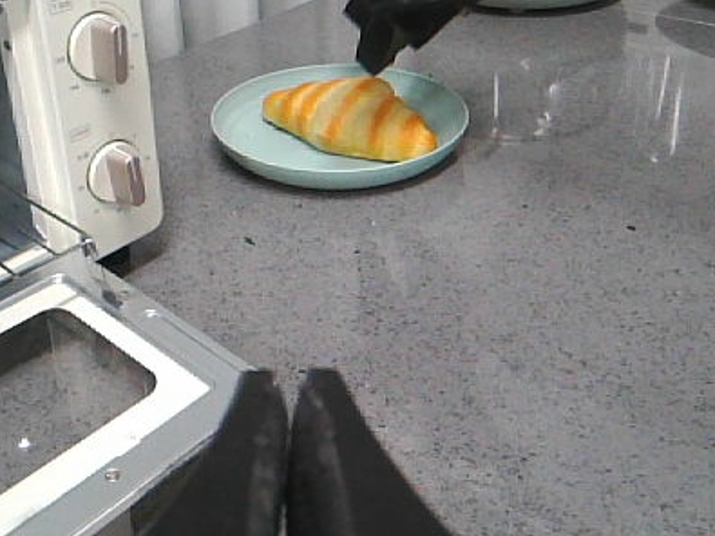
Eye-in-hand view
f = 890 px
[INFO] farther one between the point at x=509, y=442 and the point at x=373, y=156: the point at x=373, y=156
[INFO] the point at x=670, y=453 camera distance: 427 millimetres
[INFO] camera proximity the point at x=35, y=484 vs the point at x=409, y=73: the point at x=35, y=484
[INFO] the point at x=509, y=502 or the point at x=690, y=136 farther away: the point at x=690, y=136
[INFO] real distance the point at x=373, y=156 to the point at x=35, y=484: 360 millimetres
